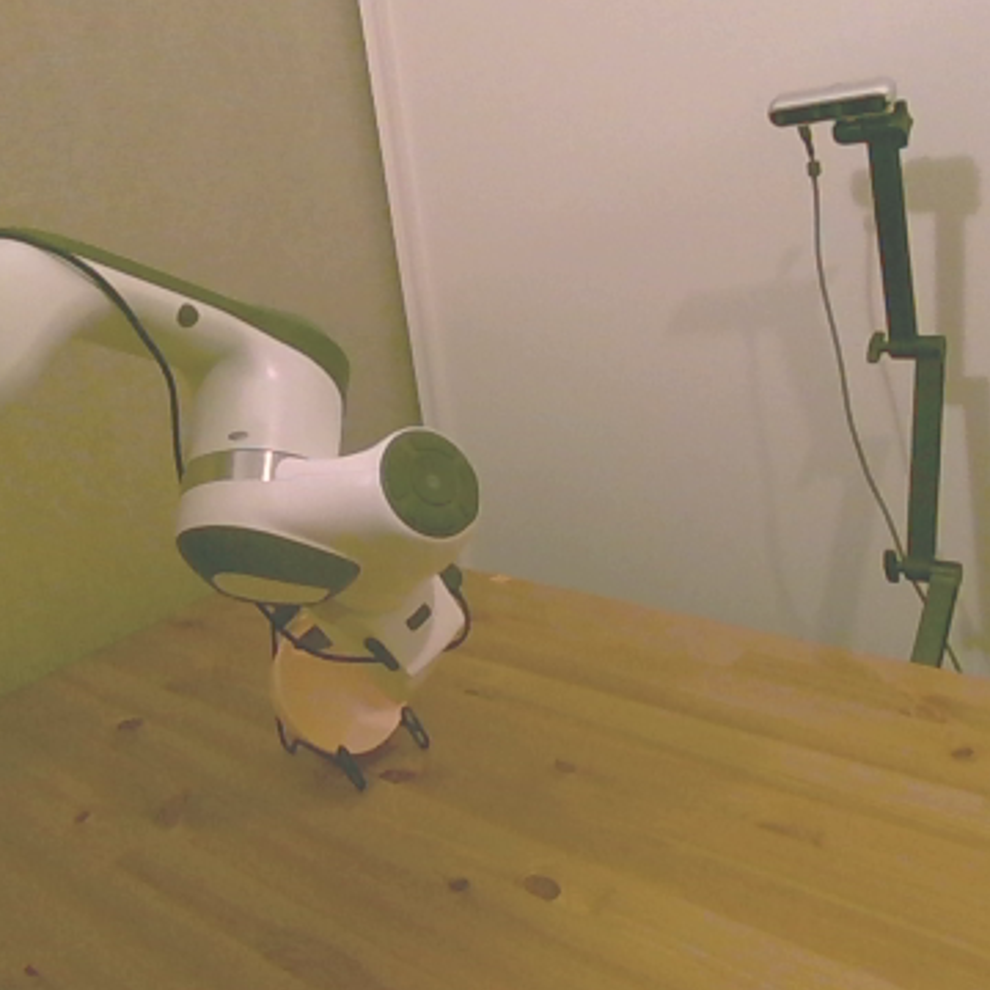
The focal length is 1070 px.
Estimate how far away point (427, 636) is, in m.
0.754
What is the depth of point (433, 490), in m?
0.631
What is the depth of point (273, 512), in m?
0.618
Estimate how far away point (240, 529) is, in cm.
61.3
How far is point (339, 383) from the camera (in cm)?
69.3
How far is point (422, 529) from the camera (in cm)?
62.1
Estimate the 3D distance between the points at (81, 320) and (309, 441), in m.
0.153
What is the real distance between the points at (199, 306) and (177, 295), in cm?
1.6
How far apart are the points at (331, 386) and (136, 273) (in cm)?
14.2
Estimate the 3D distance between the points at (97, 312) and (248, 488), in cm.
12.9
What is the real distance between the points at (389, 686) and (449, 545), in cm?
21.6
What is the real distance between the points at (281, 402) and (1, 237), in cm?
18.2
